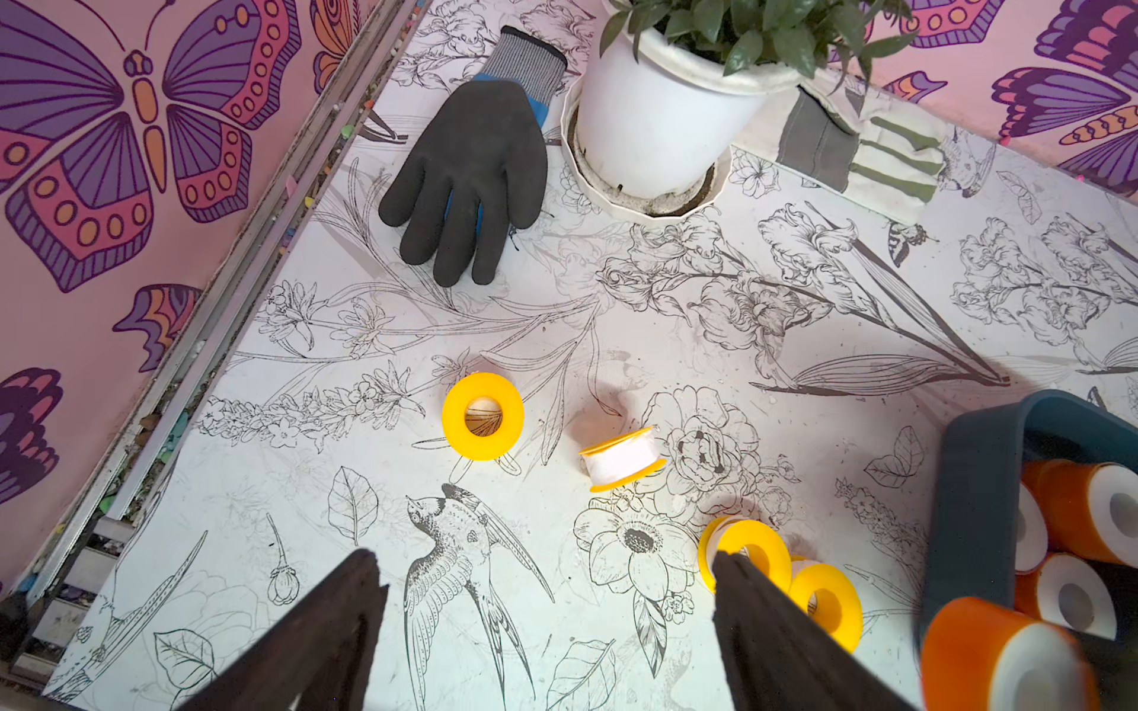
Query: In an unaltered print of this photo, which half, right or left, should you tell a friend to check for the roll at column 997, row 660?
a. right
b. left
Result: a.
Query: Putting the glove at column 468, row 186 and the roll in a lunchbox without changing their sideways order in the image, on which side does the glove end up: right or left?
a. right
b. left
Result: b.
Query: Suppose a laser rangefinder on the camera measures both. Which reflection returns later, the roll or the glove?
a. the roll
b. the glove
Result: b.
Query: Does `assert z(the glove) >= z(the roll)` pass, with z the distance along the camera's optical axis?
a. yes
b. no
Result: a.
